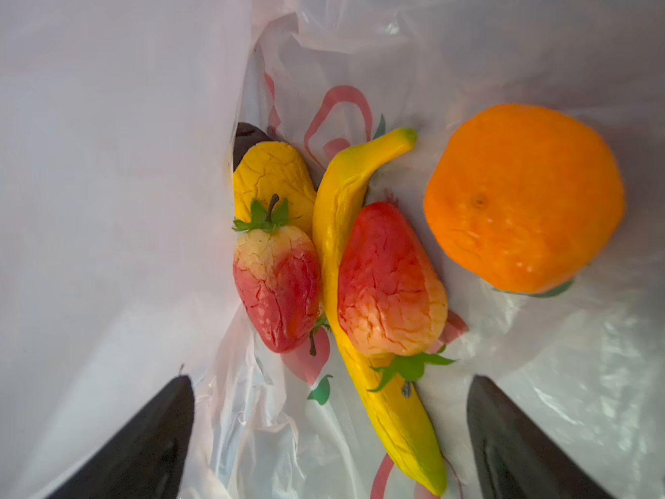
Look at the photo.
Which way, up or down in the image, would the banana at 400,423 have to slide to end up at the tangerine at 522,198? up
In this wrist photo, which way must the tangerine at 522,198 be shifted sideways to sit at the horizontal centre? left
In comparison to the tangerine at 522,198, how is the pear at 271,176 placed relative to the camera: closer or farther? farther
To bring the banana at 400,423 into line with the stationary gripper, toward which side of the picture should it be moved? left
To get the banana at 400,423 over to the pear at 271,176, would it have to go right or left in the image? left
